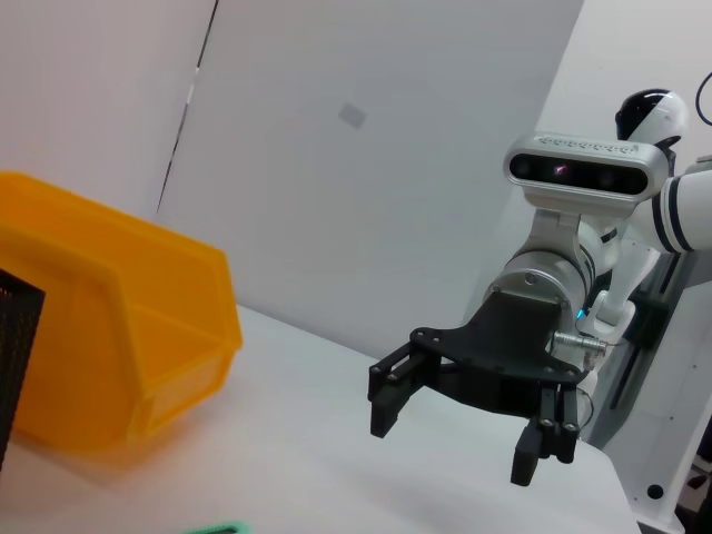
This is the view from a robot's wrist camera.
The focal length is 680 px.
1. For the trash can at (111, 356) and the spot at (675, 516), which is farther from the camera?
spot at (675, 516)
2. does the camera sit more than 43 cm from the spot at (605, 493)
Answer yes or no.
yes
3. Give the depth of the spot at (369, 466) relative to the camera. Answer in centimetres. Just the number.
51.1
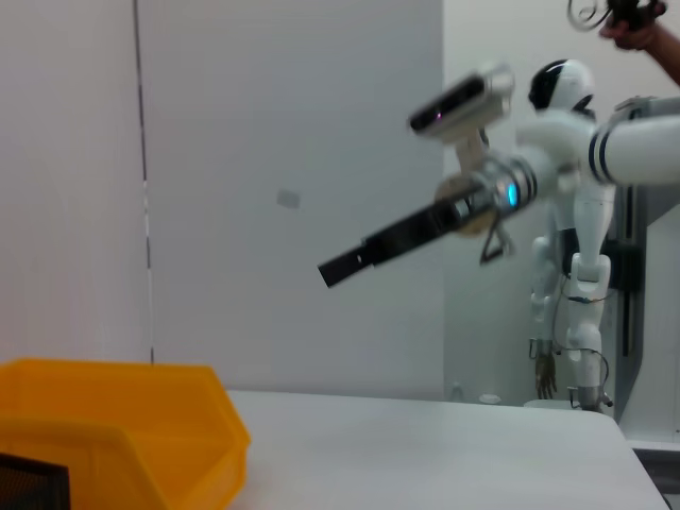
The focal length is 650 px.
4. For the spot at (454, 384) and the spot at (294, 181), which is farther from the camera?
spot at (454, 384)
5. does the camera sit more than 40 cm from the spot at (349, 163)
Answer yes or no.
yes
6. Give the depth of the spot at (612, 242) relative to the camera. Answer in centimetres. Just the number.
187.9
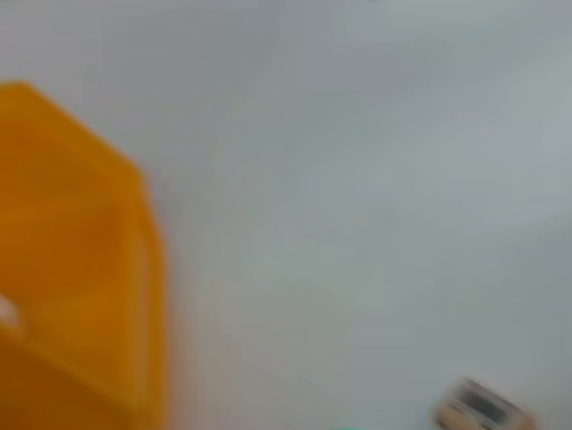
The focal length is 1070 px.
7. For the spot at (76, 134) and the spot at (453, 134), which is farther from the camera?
spot at (453, 134)
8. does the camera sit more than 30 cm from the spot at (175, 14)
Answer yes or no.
yes
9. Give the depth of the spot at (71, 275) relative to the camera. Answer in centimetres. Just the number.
48.9
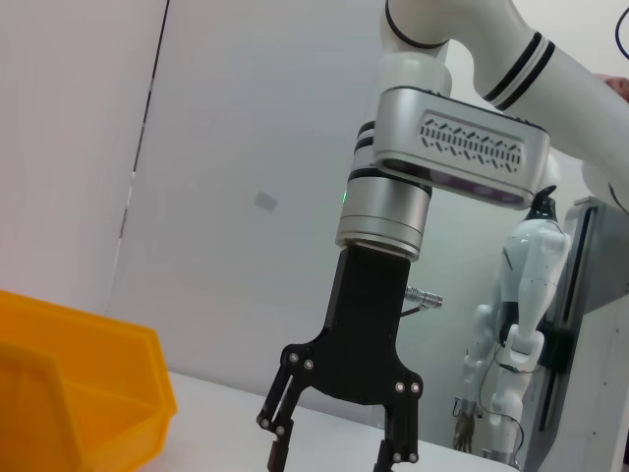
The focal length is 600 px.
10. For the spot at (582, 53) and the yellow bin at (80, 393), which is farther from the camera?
spot at (582, 53)
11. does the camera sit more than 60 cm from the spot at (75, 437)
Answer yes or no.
no
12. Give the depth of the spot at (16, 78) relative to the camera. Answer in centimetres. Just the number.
60.8
